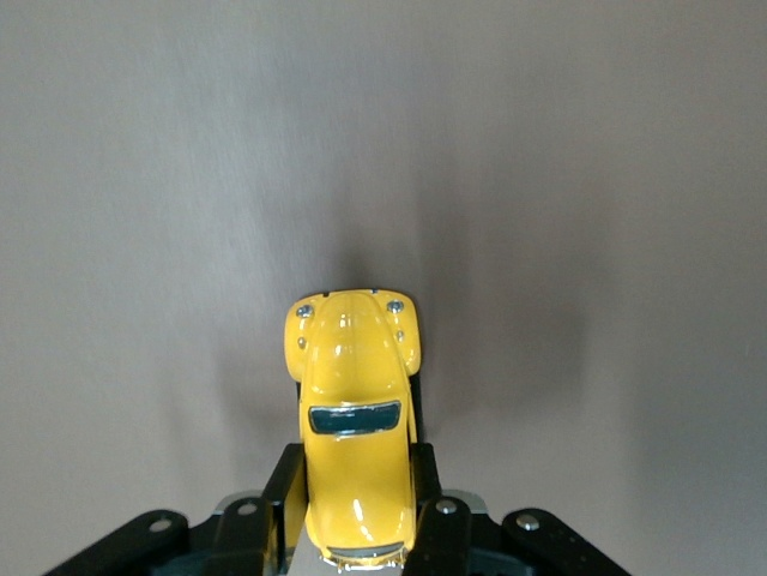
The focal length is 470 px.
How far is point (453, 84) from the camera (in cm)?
16.5
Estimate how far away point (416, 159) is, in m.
0.168
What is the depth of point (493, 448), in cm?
18.9
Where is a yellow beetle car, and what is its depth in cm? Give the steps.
Position in the image: (352, 342)
Opposite edges: (300, 429), (416, 429)
Size in pixels = 416 - 300 = 116 px
Physical size: about 3.9 cm
Distance from the camera = focal length * physical size / size in pixels = 470 * 3.9 / 116 = 15.8 cm
